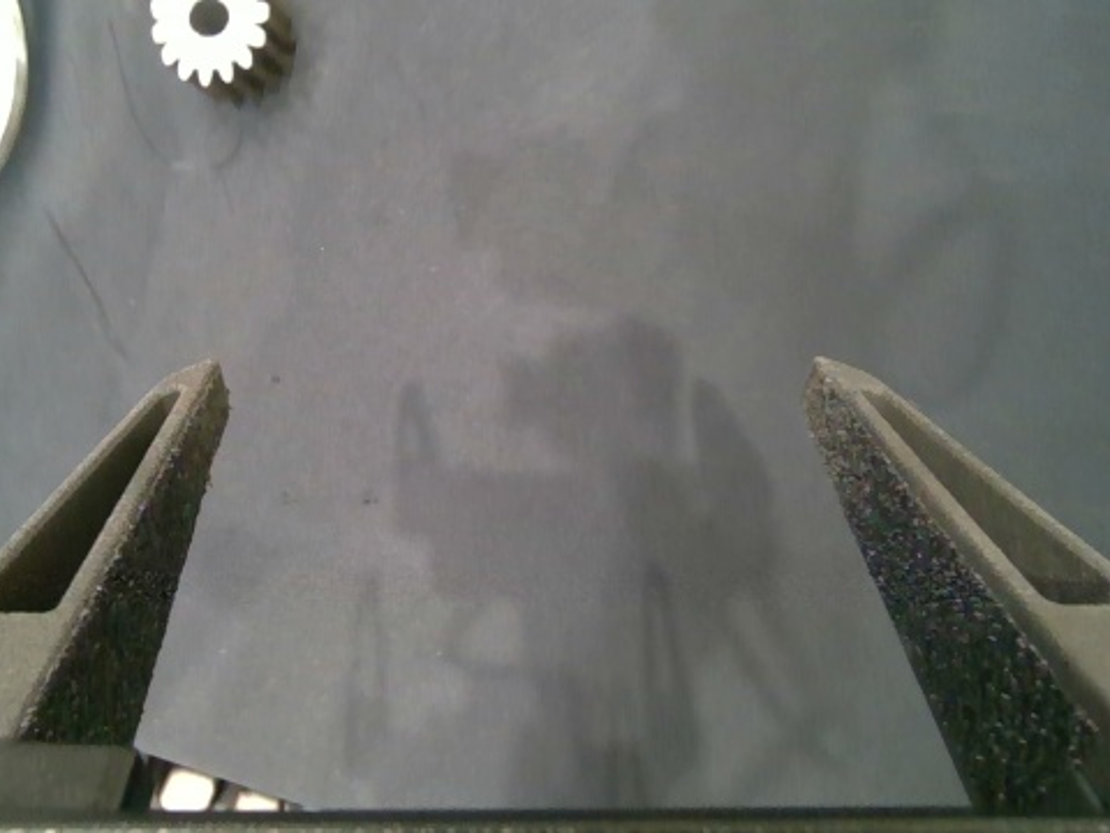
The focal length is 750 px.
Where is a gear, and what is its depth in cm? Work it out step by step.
Pixel: (227, 38)
Opposite edges: (163, 52), (292, 52)
Size in the image = 292 − 163 = 129 px
Physical size ≈ 4.3 cm
Distance = focal length × physical size ÷ size in the image = 750 × 4.3 ÷ 129 = 25.0 cm
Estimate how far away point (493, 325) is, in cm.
26.7
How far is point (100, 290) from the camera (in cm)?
29.2
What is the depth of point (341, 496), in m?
0.284
